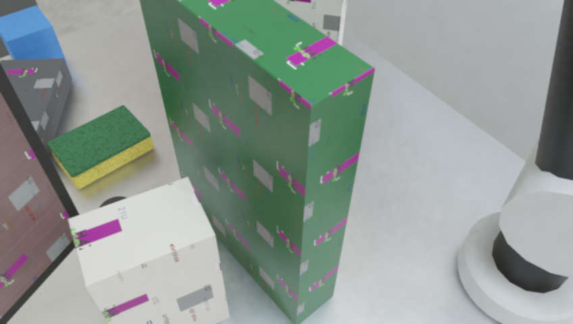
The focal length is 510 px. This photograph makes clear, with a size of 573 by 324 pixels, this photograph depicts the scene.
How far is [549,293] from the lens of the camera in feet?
1.61

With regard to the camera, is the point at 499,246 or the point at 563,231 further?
the point at 499,246

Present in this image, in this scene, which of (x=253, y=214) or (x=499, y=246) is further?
(x=499, y=246)

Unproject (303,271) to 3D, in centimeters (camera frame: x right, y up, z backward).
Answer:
(1.4, -9.0, -41.9)

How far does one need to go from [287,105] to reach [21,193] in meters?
0.20

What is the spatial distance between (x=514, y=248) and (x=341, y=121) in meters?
0.23

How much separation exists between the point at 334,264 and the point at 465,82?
65.0 cm

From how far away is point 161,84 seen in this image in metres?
0.45

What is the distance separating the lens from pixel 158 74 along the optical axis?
0.44m

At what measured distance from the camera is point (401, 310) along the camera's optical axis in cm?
51.5

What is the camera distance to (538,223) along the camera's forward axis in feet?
1.34

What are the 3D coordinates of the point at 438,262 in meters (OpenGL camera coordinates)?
(0.165, -0.110, -0.551)

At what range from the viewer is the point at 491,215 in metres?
0.55

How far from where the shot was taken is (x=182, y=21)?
13.72 inches

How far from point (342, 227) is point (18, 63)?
1.757 feet

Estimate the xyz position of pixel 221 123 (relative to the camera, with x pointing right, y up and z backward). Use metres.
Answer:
(-0.049, 0.029, -0.386)

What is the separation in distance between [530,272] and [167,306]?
33.2cm

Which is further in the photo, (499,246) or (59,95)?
(59,95)

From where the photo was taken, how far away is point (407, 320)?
19.99 inches

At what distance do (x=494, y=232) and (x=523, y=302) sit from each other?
0.257 feet

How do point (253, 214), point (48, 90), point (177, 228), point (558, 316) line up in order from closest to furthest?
point (177, 228) < point (253, 214) < point (558, 316) < point (48, 90)

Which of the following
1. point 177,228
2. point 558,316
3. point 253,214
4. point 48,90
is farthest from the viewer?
point 48,90

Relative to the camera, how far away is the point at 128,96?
28.22 inches
